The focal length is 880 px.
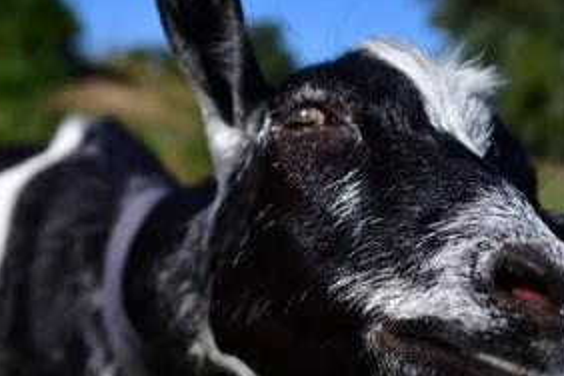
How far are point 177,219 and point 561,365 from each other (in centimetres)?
98

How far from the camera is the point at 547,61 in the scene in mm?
14791

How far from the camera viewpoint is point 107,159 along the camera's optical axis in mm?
2554

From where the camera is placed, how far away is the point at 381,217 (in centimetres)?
131

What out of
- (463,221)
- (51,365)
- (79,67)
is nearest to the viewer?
(463,221)

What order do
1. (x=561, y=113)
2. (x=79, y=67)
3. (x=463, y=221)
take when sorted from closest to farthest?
1. (x=463, y=221)
2. (x=561, y=113)
3. (x=79, y=67)

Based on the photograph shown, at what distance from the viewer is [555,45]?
1538cm

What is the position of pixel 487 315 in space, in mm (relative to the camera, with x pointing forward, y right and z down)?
(1120, 252, 157)

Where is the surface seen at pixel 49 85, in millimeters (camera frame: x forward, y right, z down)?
(14646, -3982, -1765)

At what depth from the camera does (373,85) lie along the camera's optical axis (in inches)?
58.1

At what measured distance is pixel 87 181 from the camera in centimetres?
240

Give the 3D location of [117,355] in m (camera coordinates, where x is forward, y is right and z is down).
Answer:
(1.98, -0.38, 0.38)

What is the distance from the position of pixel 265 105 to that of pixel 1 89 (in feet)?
43.0

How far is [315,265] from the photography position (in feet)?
4.48

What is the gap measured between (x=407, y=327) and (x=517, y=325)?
0.15m

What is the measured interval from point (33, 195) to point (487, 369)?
161cm

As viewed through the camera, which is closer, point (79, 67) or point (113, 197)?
point (113, 197)

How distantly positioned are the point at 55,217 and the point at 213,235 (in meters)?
0.78

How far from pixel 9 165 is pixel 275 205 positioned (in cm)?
187

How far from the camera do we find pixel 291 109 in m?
1.52

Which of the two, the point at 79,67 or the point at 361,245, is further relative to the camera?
the point at 79,67

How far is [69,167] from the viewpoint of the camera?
2.50 meters

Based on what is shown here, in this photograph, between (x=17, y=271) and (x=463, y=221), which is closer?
(x=463, y=221)
